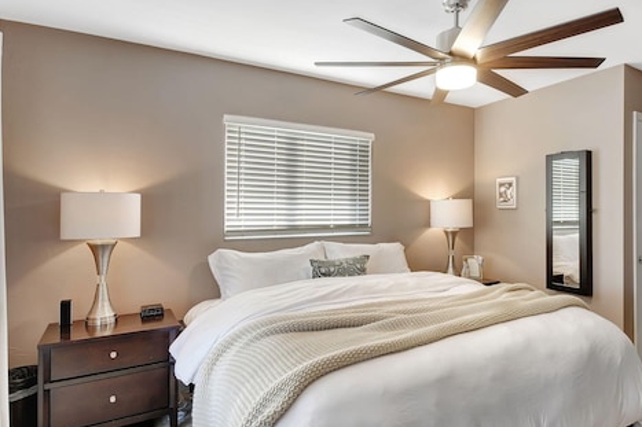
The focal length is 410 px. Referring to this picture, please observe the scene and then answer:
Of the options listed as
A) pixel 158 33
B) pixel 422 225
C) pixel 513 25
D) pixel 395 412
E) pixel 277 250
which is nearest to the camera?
pixel 395 412

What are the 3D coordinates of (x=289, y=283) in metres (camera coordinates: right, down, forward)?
(-0.21, 0.50, 2.97)

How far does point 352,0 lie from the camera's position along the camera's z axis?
232 centimetres

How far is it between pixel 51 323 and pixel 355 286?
1.99 metres

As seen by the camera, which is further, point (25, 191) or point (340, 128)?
point (340, 128)

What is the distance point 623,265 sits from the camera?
123 inches

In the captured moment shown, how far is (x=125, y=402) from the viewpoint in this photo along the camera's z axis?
259 centimetres

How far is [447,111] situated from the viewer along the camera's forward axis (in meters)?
4.42

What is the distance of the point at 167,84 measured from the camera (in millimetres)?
3184

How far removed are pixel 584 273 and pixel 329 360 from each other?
9.59ft

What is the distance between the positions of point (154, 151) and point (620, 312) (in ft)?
12.8

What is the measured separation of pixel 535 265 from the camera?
3.90 meters

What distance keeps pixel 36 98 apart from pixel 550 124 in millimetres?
4156

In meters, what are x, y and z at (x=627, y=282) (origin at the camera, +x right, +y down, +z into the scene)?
(2.54, 0.57, 3.15)

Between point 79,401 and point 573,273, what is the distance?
3.81 metres

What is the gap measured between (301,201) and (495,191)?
2188mm

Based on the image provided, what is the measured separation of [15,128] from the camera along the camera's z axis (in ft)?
9.23

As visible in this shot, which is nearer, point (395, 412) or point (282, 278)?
point (395, 412)

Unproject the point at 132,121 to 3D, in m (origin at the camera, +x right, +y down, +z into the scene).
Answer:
(-1.34, -0.67, 3.08)

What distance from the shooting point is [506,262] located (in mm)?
4204

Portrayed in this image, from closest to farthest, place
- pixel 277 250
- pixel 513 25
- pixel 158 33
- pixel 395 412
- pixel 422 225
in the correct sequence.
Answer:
pixel 395 412, pixel 513 25, pixel 158 33, pixel 277 250, pixel 422 225

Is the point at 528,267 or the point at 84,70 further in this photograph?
the point at 528,267

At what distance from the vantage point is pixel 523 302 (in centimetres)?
226
